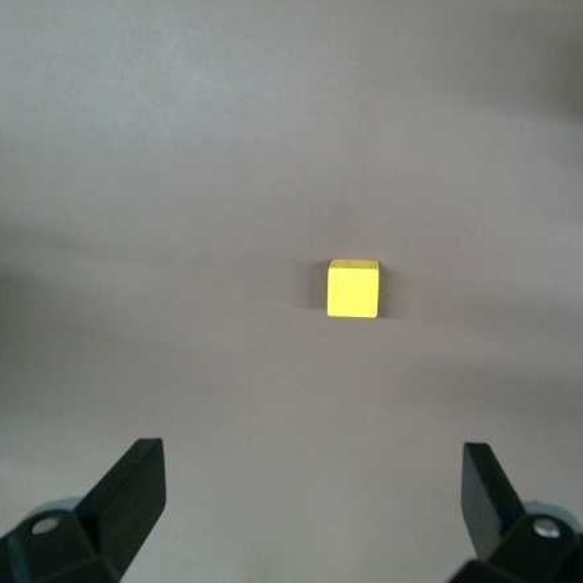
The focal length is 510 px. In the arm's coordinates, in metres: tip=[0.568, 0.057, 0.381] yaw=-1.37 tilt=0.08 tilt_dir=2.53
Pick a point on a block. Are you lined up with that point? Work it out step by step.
Block: pixel (354, 288)
Spot straight below the gripper: (357, 274)
Gap right in the image ≈ -0.003 m
Gap up in the image ≈ -0.014 m
Image right, in the arm's axes = (cos(yaw), sin(yaw)) = (cos(-1.37), sin(-1.37)) = (0.199, -0.980)
Image up, in the arm's axes = (-sin(yaw), cos(yaw)) = (0.980, 0.199)
Move = gap right * image right + gap up * image up = -0.003 * (0.199, -0.980) + (-0.014) * (0.980, 0.199) = (-0.014, 0.000) m
Goal = tip + move = (0.568, 0.057) + (-0.014, 0.000) = (0.554, 0.057) m
Length of the move = sqrt((-0.014)^2 + 0.000^2) = 0.014 m
Lined up (within 0.02 m)? 0.014 < 0.02, so yes
